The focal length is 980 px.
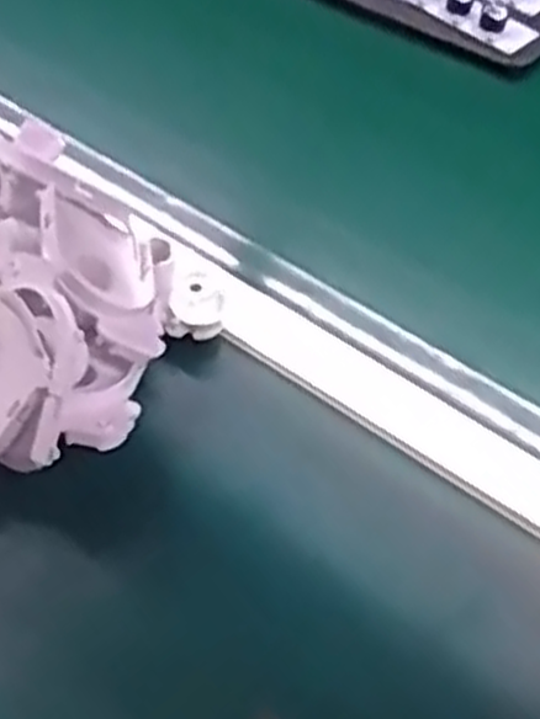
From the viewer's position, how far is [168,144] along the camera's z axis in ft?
3.39

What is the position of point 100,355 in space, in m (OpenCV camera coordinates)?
(-0.086, -0.002, 0.493)

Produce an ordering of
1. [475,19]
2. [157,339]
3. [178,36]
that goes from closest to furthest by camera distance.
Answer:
[157,339] < [475,19] < [178,36]

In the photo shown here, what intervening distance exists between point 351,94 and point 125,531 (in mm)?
534

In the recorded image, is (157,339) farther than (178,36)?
No

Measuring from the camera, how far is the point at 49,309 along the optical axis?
45.4 centimetres

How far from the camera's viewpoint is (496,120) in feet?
2.54

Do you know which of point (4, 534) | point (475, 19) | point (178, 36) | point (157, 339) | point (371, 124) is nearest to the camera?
point (4, 534)

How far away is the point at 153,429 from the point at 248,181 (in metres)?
0.54

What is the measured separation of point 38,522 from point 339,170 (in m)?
0.55

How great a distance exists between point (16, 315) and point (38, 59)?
2.036 feet

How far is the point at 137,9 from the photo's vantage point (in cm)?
96.5

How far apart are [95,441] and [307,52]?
1.820 feet

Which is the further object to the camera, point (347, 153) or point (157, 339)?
point (347, 153)

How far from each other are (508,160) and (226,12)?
32.5 cm

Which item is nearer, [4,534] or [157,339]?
[4,534]

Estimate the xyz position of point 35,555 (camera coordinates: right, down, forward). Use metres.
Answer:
(-0.111, 0.093, 0.452)

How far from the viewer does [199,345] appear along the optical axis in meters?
0.54

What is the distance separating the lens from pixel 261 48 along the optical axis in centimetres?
94.2

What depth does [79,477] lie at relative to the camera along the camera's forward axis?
0.48 meters

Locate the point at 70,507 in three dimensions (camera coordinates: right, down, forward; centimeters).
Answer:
(-9.7, 7.3, 47.0)

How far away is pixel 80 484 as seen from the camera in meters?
0.48

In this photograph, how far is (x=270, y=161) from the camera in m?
0.97
